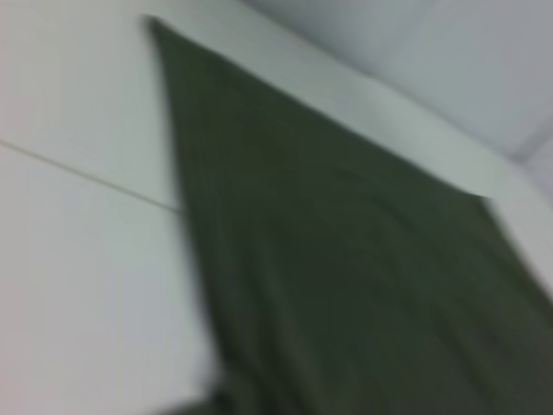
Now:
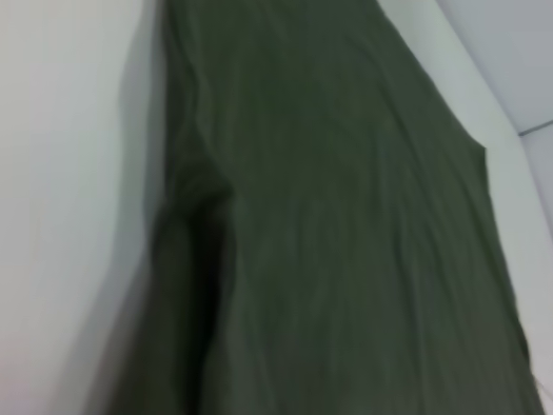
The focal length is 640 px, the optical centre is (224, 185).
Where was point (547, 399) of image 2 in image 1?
out of view
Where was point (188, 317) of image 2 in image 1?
out of view
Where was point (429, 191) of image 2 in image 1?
[448, 264]
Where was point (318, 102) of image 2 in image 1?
[326, 242]
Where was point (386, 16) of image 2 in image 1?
[350, 130]
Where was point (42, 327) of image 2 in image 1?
out of view
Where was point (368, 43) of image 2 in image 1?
[345, 165]
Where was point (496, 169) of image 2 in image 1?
[503, 205]
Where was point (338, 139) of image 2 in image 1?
[354, 263]
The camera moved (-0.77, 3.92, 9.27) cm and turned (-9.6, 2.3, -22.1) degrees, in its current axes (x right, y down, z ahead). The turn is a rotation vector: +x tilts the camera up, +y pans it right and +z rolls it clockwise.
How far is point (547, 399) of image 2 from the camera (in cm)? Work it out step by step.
Match in image 1: out of view, so can't triangulate
Depth by eye ≈ 63.8 cm
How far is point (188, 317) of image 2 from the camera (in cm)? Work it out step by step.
Match in image 1: out of view, so can't triangulate
Depth by eye ≈ 22.8 cm
